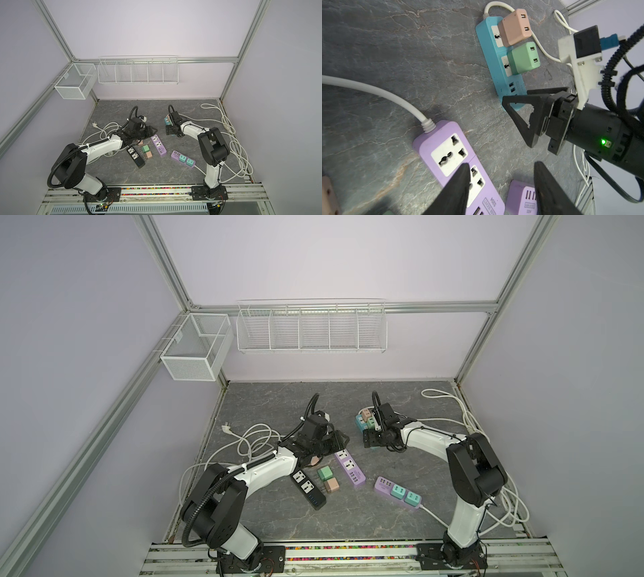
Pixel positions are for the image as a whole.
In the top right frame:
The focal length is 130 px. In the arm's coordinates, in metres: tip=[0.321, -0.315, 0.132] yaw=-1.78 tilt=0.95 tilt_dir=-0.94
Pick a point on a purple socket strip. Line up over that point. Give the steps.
Purple socket strip: at (451, 154)
Where the gripper would land: (448, 152)
Offset right in the image ~ 0.005 m
Offset up in the image ~ -0.003 m
Image right, in the arm's axes = (cos(yaw), sin(yaw)) = (cos(-1.78), sin(-1.78)) = (-0.208, -0.978)
Image up, in the arm's axes = (-sin(yaw), cos(yaw)) = (0.978, -0.208)
Move = offset right * image right + offset up * image up = 0.005 * (-0.208, -0.978) + (-0.003) * (0.978, -0.208) = (-0.004, -0.004) m
Target = tip + move = (0.321, -0.315) + (-0.004, -0.004) = (0.317, -0.319) m
Length of the move = sqrt((-0.004)**2 + (-0.004)**2) = 0.006 m
Already lined up (within 0.02 m)? 0.006 < 0.02, so yes
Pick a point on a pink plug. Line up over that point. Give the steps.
Pink plug: at (515, 27)
Where the gripper would land: (448, 152)
Offset right in the image ~ 0.076 m
Offset up in the image ~ 0.166 m
Image right, in the arm's axes = (cos(yaw), sin(yaw)) = (cos(-1.78), sin(-1.78)) = (-0.208, -0.978)
Image up, in the arm's axes = (-sin(yaw), cos(yaw)) = (0.978, -0.208)
Move = offset right * image right + offset up * image up = 0.076 * (-0.208, -0.978) + 0.166 * (0.978, -0.208) = (0.147, -0.109) m
Target = tip + move = (0.321, -0.315) + (0.147, -0.109) = (0.468, -0.424) m
Length of the move = sqrt(0.147**2 + (-0.109)**2) = 0.183 m
Already lined up (within 0.02 m)? 0.183 >= 0.02, so no
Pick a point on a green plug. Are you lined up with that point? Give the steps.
Green plug: at (522, 58)
Where the gripper would land: (448, 152)
Offset right in the image ~ 0.097 m
Offset up in the image ~ 0.126 m
Image right, in the arm's axes = (cos(yaw), sin(yaw)) = (cos(-1.78), sin(-1.78)) = (-0.208, -0.978)
Image up, in the arm's axes = (-sin(yaw), cos(yaw)) = (0.978, -0.208)
Move = offset right * image right + offset up * image up = 0.097 * (-0.208, -0.978) + 0.126 * (0.978, -0.208) = (0.103, -0.121) m
Target = tip + move = (0.321, -0.315) + (0.103, -0.121) = (0.424, -0.436) m
Length of the move = sqrt(0.103**2 + (-0.121)**2) = 0.159 m
Lined up (within 0.02 m)? 0.159 >= 0.02, so no
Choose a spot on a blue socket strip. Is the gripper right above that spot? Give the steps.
Blue socket strip: at (488, 45)
Where the gripper would land: (448, 152)
Offset right in the image ~ 0.062 m
Offset up in the image ~ 0.151 m
Image right, in the arm's axes = (cos(yaw), sin(yaw)) = (cos(-1.78), sin(-1.78)) = (-0.208, -0.978)
Image up, in the arm's axes = (-sin(yaw), cos(yaw)) = (0.978, -0.208)
Move = offset right * image right + offset up * image up = 0.062 * (-0.208, -0.978) + 0.151 * (0.978, -0.208) = (0.135, -0.092) m
Target = tip + move = (0.321, -0.315) + (0.135, -0.092) = (0.456, -0.407) m
Length of the move = sqrt(0.135**2 + (-0.092)**2) = 0.163 m
Lined up (within 0.02 m)? 0.163 >= 0.02, so no
